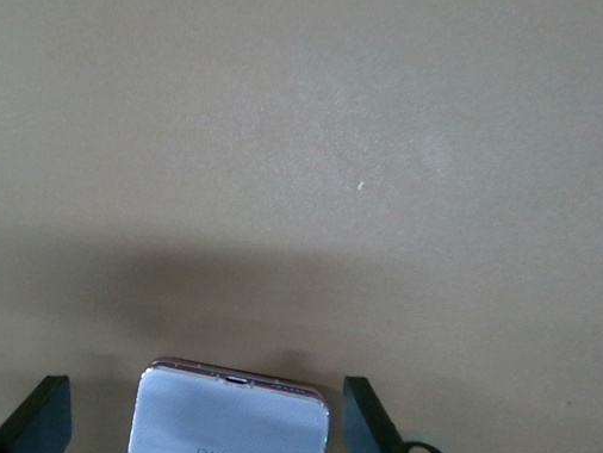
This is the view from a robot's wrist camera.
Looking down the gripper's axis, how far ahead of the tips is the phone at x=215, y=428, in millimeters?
6 mm
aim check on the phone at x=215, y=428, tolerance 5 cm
yes
